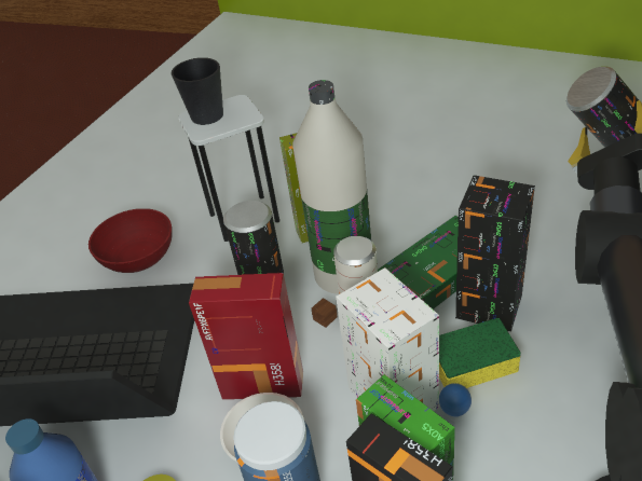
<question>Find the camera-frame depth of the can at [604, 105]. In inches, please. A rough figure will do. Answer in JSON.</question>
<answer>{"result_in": 35}</answer>
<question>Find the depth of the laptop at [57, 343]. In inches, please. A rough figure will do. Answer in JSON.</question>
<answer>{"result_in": 39}</answer>
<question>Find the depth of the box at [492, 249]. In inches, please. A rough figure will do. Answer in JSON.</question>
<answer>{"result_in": 33}</answer>
